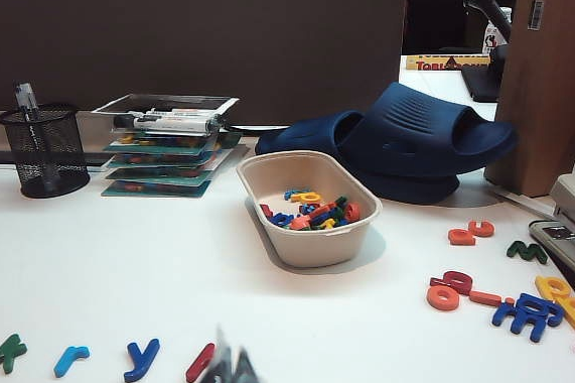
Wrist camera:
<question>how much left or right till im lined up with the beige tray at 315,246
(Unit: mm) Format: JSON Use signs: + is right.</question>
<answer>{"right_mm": 38}</answer>
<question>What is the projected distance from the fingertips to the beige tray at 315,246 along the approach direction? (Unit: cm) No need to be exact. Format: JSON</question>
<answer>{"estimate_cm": 24}</answer>
